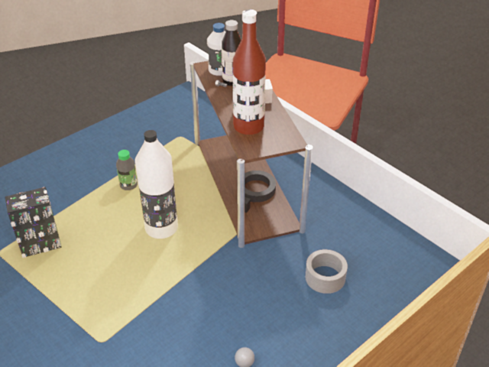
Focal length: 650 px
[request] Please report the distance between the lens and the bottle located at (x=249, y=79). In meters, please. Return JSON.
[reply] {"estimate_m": 1.5}
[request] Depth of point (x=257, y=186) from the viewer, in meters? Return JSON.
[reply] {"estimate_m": 1.8}
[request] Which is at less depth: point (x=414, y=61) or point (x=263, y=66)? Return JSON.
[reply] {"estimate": "point (x=263, y=66)"}
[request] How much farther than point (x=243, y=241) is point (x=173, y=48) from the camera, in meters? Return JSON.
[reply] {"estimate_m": 2.1}
